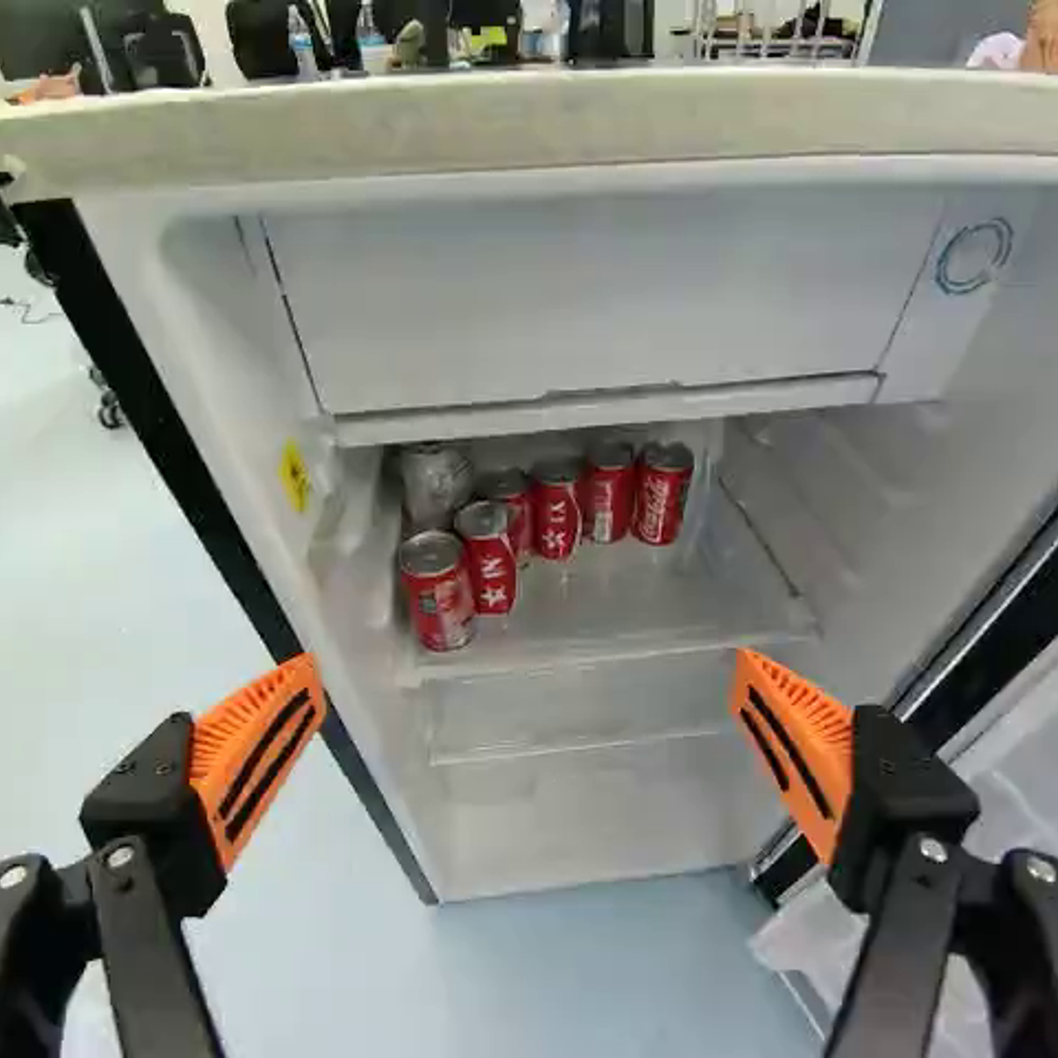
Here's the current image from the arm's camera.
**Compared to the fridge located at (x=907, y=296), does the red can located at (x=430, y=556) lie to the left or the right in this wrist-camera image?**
Left

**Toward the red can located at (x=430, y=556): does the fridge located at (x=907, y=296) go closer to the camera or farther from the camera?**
Farther

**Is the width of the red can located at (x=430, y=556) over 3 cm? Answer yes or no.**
Yes

